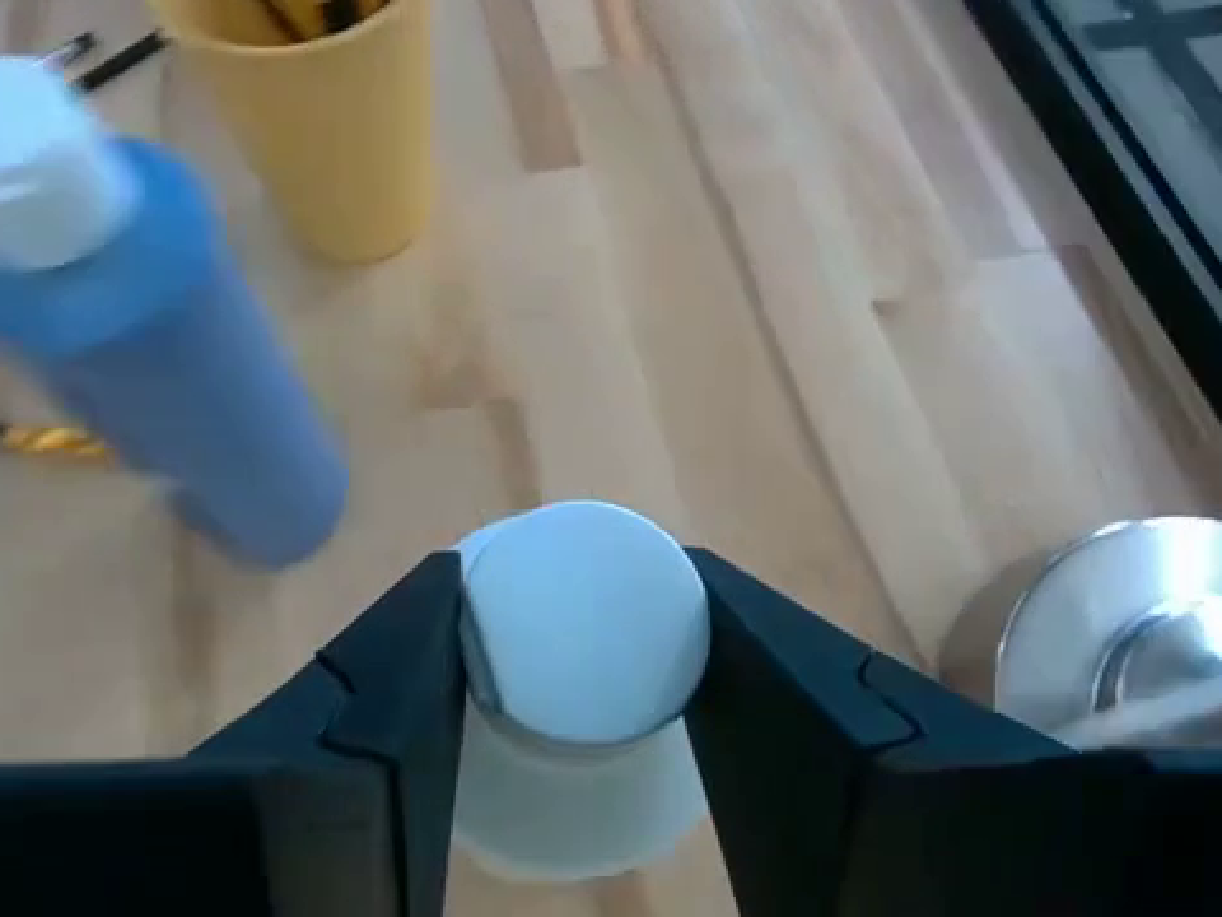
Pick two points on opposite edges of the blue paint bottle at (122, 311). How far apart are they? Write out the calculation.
True size ≈ 4.6 cm
Edge pixels: (52, 391), (213, 211)
Apparent size = √((213 − 52)² + (391 − 211)²) = 241 px
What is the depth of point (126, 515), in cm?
27.4
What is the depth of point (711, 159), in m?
0.33
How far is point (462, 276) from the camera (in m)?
0.31
